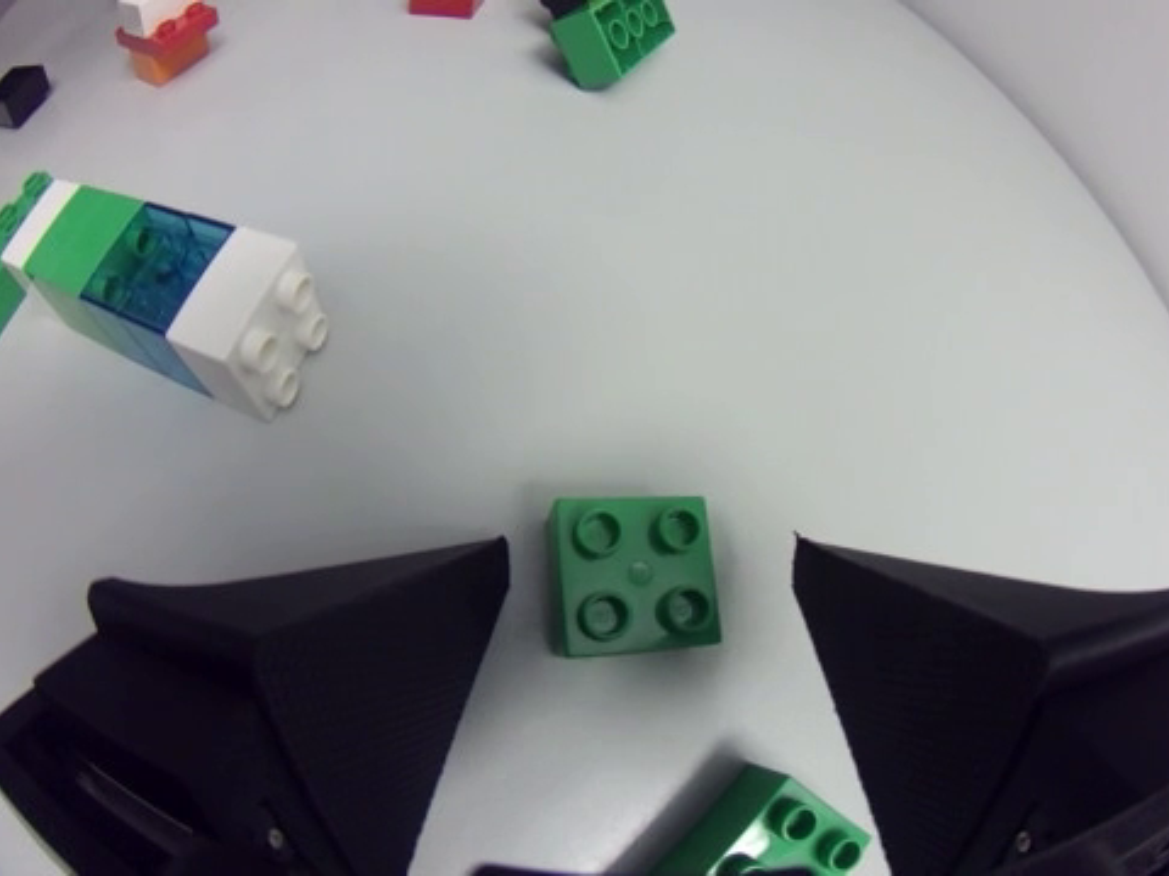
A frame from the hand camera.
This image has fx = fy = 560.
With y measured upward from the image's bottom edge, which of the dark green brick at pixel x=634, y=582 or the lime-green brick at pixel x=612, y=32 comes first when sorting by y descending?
The lime-green brick

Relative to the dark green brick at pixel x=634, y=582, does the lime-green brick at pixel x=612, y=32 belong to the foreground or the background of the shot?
The background

